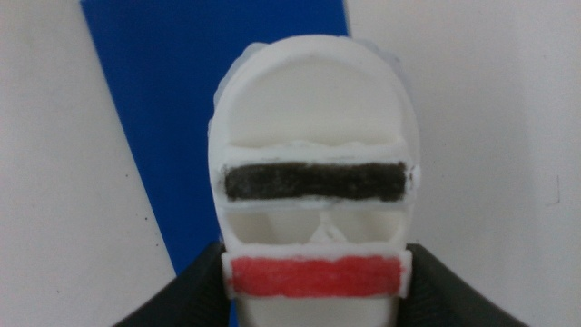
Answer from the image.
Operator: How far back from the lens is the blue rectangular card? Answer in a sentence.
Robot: The depth is 0.168 m.
